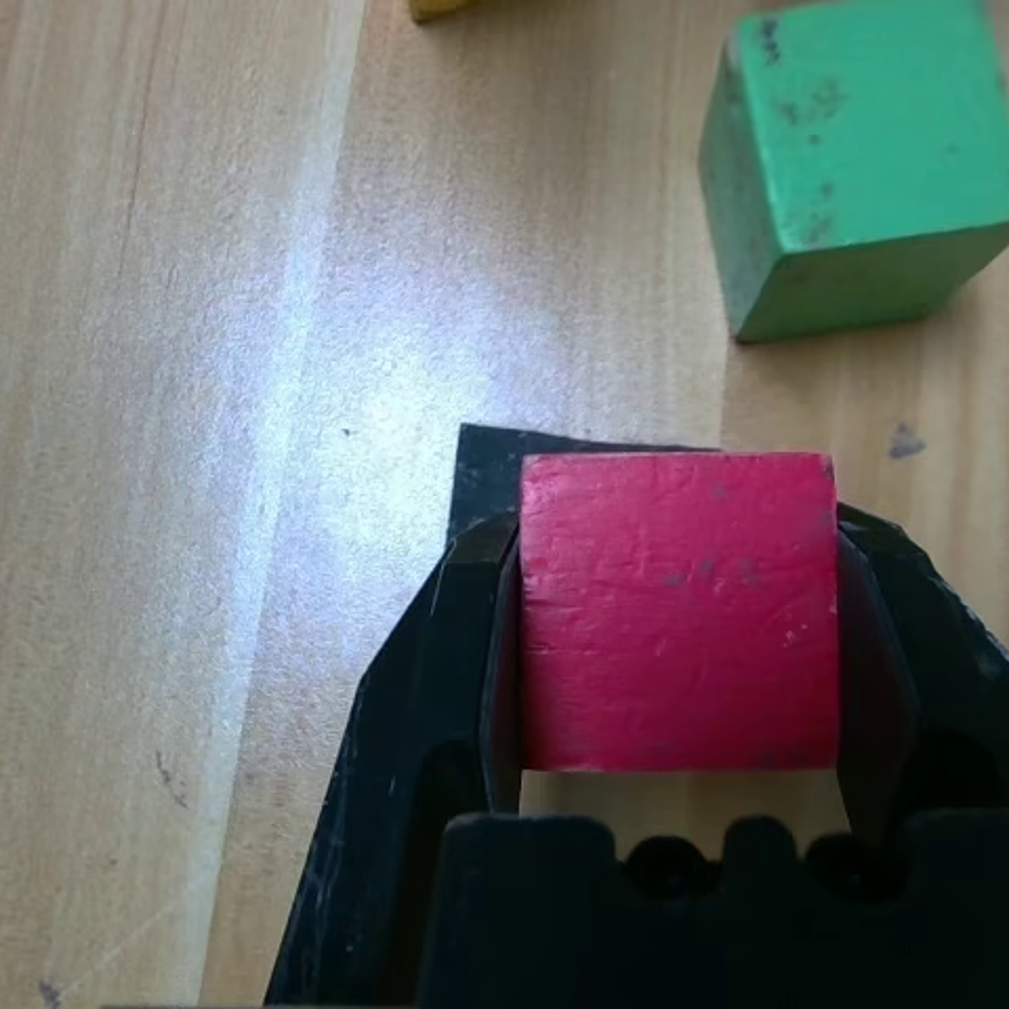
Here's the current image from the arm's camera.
Prompt: Would turning the camera left reduce the error in centring the green block seen at (865, 158)?
Response: no

Prompt: An arrow drawn on the photo from the green block seen at (865, 158) to the red block seen at (677, 568) points which way horizontally, left or right?
Response: left

